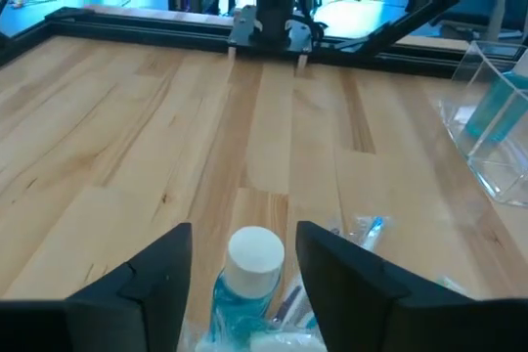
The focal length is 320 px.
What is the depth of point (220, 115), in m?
0.367
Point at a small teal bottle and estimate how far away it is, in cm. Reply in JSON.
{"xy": [248, 278], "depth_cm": 12.4}
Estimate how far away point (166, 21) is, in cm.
54.7
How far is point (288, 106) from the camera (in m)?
0.389
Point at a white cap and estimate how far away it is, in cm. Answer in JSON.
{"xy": [254, 258], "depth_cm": 12.4}
